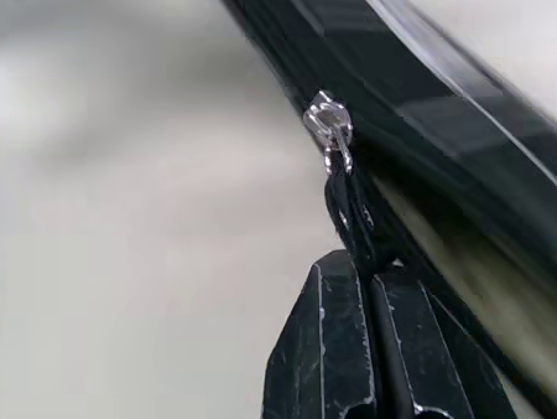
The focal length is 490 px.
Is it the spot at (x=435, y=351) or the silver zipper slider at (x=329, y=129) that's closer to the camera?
spot at (x=435, y=351)
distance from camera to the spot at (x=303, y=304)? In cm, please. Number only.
7.4
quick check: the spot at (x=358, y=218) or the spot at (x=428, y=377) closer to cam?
spot at (x=428, y=377)
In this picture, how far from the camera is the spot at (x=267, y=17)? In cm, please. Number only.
11.6
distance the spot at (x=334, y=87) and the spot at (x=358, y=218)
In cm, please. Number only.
3.3
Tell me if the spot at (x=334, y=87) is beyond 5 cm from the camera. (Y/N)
Y.
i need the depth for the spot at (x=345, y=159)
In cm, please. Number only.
9.0
